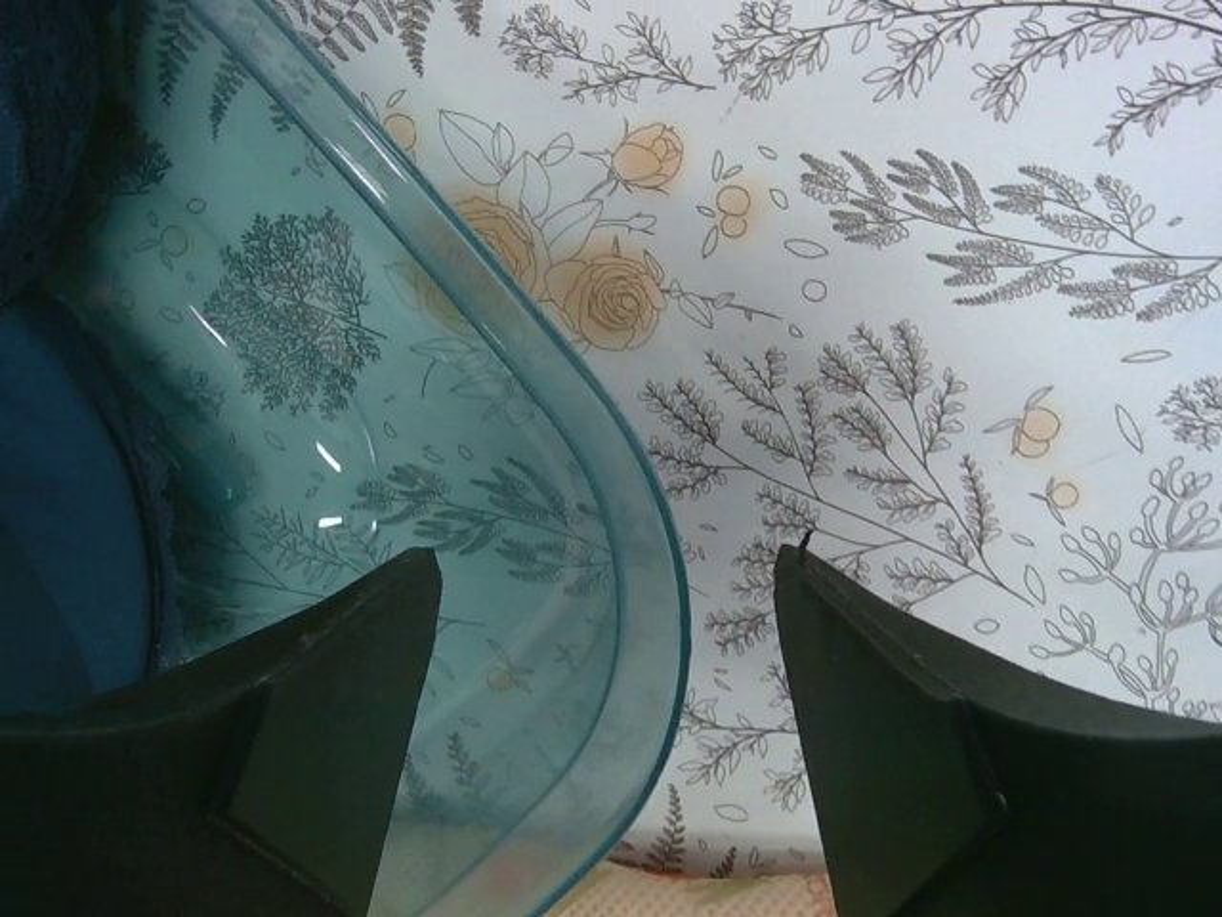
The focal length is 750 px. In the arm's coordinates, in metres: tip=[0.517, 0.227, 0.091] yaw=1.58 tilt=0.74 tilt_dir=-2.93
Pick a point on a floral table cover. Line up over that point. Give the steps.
Floral table cover: at (881, 256)
Going straight down, the gripper lands at: (604, 563)
Offset right in the image ~ 0.061 m
Offset up in the image ~ 0.067 m
Image right, in the arm's axes = (cos(yaw), sin(yaw)) = (cos(1.58), sin(1.58)) = (-0.009, 1.000)
Image up, in the arm's axes = (-sin(yaw), cos(yaw)) = (-1.000, -0.009)
Move = offset right * image right + offset up * image up = 0.061 * (-0.009, 1.000) + 0.067 * (-1.000, -0.009) = (-0.068, 0.060) m
Goal = tip + move = (0.517, 0.227) + (-0.068, 0.060) = (0.449, 0.287) m
Length of the move = sqrt((-0.068)**2 + 0.060**2) = 0.091 m
Lined up before the move (within 0.02 m)? 0.091 >= 0.02, so no
